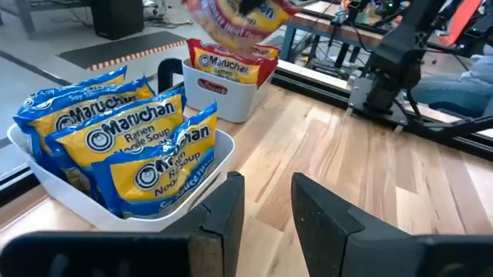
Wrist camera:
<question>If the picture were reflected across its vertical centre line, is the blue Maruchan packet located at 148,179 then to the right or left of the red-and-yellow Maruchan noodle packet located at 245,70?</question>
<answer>right</answer>
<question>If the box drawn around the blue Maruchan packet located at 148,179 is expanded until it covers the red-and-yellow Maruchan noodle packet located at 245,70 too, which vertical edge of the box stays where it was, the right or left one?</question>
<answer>left</answer>
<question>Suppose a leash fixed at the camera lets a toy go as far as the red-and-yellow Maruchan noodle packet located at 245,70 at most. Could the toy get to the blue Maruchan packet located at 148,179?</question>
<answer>yes</answer>
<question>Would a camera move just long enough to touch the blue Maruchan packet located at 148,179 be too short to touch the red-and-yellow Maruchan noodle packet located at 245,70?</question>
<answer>yes</answer>
